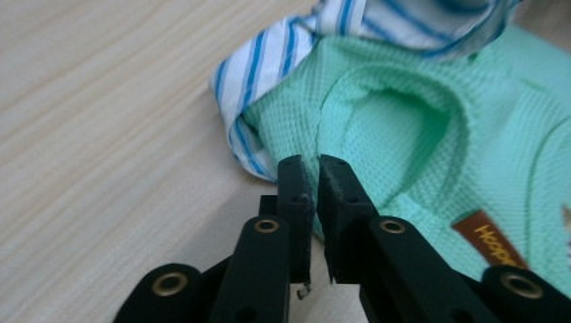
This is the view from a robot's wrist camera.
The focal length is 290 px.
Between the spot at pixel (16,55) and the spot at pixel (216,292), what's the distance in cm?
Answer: approximately 17.1 centimeters
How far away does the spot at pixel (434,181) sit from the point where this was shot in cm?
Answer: approximately 10.1 centimeters
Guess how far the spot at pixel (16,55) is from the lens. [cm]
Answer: approximately 14.8 centimeters
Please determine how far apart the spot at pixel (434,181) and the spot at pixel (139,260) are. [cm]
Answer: approximately 11.4 centimeters
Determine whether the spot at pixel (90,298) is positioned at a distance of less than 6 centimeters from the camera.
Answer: no
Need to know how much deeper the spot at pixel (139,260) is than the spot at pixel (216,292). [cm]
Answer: approximately 5.2 centimeters
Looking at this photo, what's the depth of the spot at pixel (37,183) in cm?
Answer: approximately 12.3 centimeters
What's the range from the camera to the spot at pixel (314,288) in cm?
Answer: approximately 11.3 centimeters
